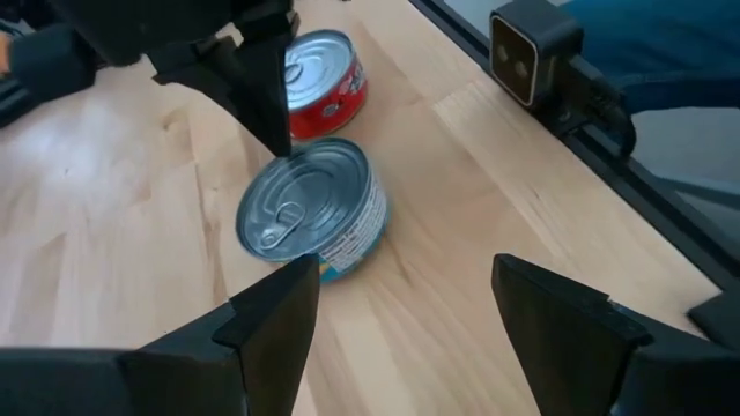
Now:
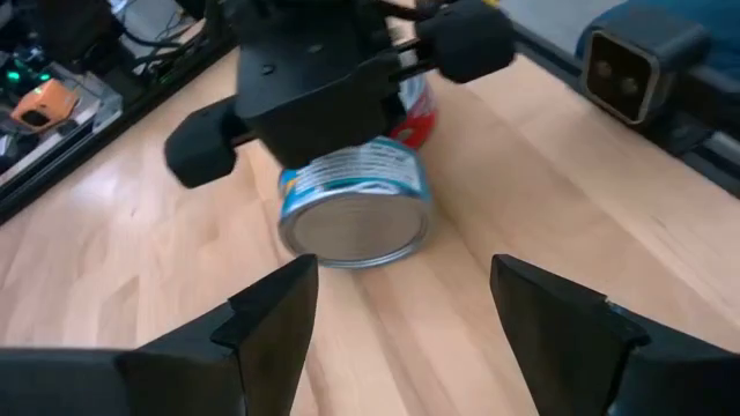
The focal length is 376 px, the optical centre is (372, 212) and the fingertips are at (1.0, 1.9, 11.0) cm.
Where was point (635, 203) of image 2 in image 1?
[518, 176]
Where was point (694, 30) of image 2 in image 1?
[569, 22]
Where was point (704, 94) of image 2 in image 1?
[577, 81]
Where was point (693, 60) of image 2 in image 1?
[573, 50]
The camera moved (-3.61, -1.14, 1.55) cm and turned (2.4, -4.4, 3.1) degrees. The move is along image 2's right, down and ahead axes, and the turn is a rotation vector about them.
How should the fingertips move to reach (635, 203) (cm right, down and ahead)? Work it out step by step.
In image 1: (518, 176)
Lens distortion: small
Without the rotation = (518, 176) rotated by (-2.4, 4.4, -3.1) degrees = (550, 182)
Parallax in x = 550 - 635 = -85 px
Pixels from centre = 550 - 372 = 178 px
Depth = (focal length × move right - pixels from centre × move ahead) / parallax = (376 × (-3.61) - 178 × 1.55) / (-85) = (-1357.36 - 275.9) / (-85) = -1633.26 / (-85) = 19.2 cm
Right of the camera = (x - centre x) × depth / focal length = (635 - 372) × 19.2 / 376 = 13.4 cm
Down from the camera = (y - centre y) × depth / focal length = (203 - 212) × 19.2 / 376 = -0.5 cm
From the fingertips = (right, down, depth) - fingertips = (13.4, -0.5, 19.2) - (1.0, 1.9, 11.0) = (12.4, -2.4, 8.2) cm
Between the fingers? no
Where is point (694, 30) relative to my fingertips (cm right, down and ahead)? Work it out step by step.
In image 1: (569, 22)
Lens distortion: small
Without the rotation = (569, 22) rotated by (-2.4, 4.4, -3.1) degrees = (592, 22)
Parallax in x = 592 - 694 = -102 px
Pixels from centre = 592 - 372 = 220 px
Depth = (focal length × move right - pixels from centre × move ahead) / parallax = (376 × (-3.61) - 220 × 1.55) / (-102) = (-1357.36 - 341) / (-102) = -1698.36 / (-102) = 16.7 cm
Right of the camera ≈ 14.5 cm
Down from the camera ≈ -8.2 cm
From the fingertips = (right, down, depth) - fingertips = (14.5, -8.2, 16.7) - (1.0, 1.9, 11.0) = (13.5, -10.1, 5.7) cm
Between the fingers? no
